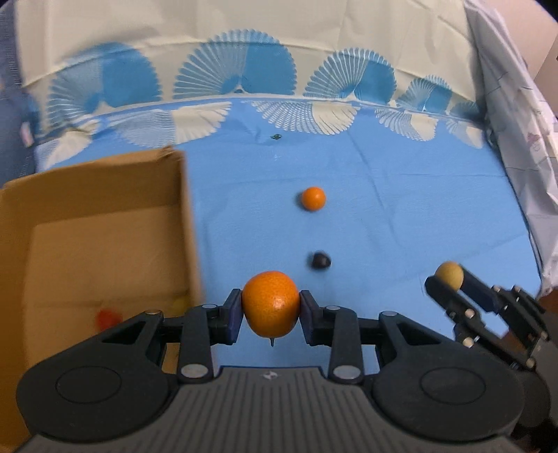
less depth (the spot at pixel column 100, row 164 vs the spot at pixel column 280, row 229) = spot at pixel column 100, row 164
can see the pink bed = No.
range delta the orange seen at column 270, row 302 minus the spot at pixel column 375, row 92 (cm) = -45
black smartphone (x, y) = No black smartphone in this image.
